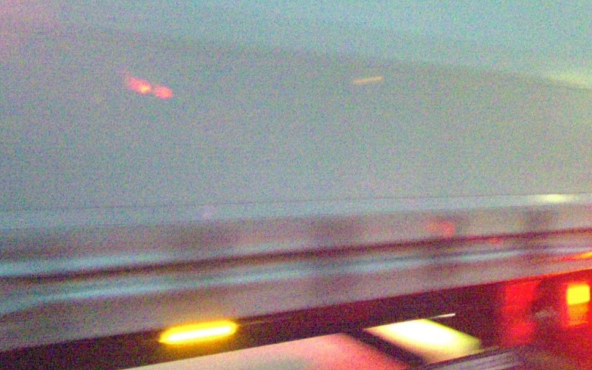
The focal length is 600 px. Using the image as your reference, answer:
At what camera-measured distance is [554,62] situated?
2.82 metres

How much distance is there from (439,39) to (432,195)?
0.62 meters

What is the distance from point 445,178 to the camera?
2.46 m

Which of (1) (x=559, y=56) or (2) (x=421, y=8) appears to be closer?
(2) (x=421, y=8)

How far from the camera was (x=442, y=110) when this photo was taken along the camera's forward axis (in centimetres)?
247

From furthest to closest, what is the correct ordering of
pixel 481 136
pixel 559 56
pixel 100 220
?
1. pixel 559 56
2. pixel 481 136
3. pixel 100 220

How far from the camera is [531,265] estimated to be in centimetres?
279

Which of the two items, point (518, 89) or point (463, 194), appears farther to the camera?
point (518, 89)

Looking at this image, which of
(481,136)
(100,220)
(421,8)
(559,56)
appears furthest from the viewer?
(559,56)

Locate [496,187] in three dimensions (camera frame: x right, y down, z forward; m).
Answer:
(0.89, 0.01, 2.62)

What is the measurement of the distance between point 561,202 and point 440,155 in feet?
2.61

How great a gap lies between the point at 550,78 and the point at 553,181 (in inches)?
18.6

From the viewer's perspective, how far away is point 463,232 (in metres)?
2.55

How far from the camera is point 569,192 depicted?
9.38ft

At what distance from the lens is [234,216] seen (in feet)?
6.65

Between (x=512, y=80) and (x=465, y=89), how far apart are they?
0.32m

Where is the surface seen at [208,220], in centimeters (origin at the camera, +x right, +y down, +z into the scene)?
(-28, 11, 198)

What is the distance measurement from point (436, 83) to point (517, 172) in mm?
638

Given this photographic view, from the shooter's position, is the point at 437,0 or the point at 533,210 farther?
the point at 533,210

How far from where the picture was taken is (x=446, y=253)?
2511mm

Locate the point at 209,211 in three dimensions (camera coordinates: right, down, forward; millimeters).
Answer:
(-277, 82, 1981)

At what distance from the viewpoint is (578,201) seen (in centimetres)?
287

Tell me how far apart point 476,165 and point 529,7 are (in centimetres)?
76
